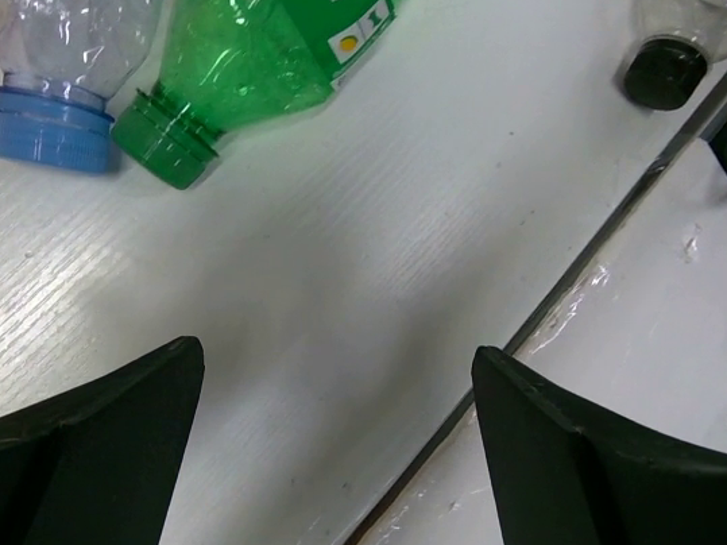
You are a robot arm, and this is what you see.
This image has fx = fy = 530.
- the point at x=395, y=436 distance from lens: 22.3 centimeters
- distance camera to the point at x=542, y=84: 24.5 centimeters
- range the point at x=571, y=92 to the point at x=470, y=498: 19.2 centimeters
- the point at x=571, y=92 range from camera: 25.1 centimeters
